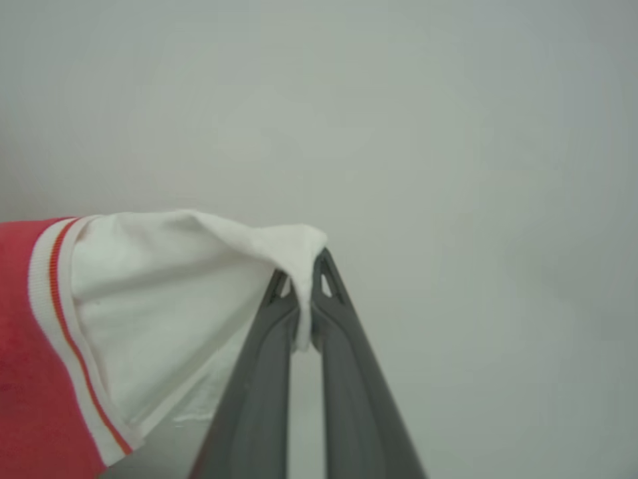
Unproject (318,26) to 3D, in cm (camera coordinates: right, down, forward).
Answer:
(0.0, -15.2, 22.6)

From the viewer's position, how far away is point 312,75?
237 millimetres

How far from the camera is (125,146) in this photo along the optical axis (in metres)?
0.248

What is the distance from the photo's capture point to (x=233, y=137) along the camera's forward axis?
0.249 metres

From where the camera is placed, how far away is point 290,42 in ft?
0.750

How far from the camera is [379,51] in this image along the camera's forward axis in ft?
0.764

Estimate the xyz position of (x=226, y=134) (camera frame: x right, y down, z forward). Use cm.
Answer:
(-7.3, -8.3, 24.8)

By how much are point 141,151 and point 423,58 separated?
0.228 meters

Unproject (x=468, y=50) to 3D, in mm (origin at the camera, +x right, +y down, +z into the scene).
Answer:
(108, -136, 233)

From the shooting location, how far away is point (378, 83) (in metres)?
0.240

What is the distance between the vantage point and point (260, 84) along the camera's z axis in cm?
23.8

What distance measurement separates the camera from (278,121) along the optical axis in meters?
0.246

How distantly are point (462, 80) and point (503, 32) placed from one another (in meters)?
0.041

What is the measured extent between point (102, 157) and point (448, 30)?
282mm

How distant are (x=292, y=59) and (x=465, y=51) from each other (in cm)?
12.5

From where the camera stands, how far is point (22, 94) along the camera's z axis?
232 mm
